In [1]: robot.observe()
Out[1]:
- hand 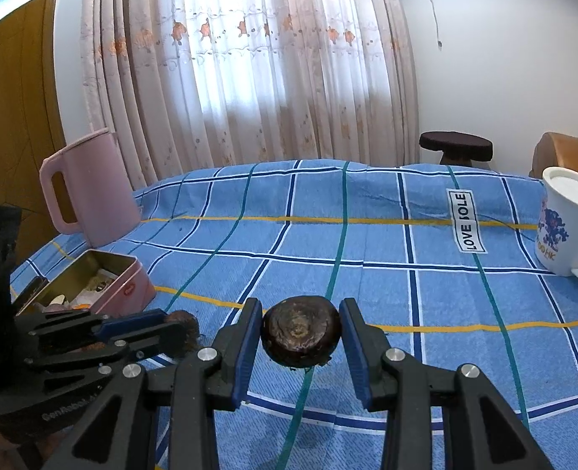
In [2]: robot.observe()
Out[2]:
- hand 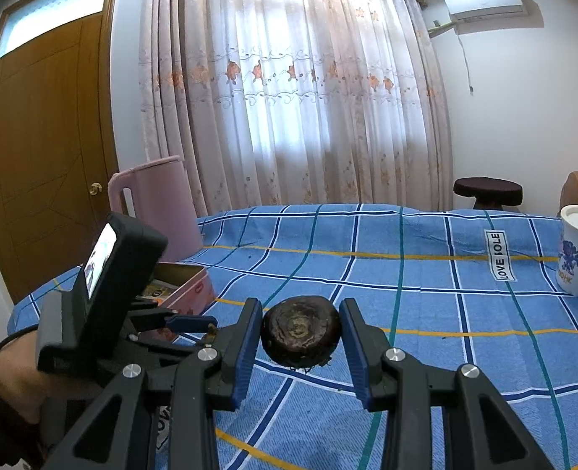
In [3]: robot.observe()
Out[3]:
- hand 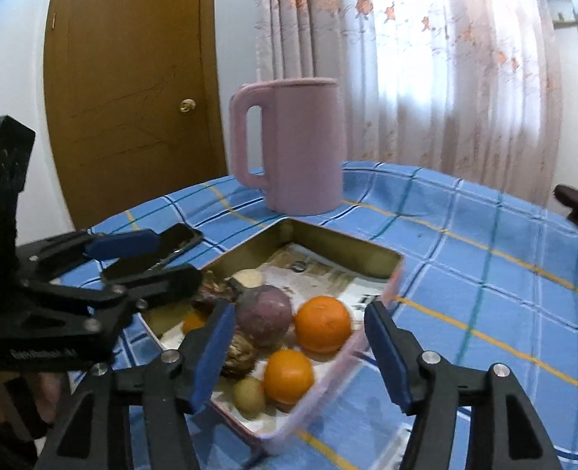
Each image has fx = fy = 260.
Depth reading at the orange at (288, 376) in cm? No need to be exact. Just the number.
15
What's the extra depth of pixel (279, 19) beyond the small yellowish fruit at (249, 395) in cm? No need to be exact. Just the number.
56
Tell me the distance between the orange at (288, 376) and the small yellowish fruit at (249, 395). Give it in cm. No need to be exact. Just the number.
3
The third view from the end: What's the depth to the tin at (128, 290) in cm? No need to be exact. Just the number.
23
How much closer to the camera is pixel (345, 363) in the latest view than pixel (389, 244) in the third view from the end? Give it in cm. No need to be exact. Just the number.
11
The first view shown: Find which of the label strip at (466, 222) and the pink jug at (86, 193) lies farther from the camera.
pink jug
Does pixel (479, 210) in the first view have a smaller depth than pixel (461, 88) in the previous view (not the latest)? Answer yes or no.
Yes
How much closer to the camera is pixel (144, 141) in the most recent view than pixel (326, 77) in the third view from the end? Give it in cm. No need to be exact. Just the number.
47
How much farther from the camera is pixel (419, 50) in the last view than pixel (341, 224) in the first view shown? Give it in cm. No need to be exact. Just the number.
52
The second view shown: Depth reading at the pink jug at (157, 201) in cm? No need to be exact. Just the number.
47
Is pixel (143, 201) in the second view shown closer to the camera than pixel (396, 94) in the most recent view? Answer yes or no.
Yes
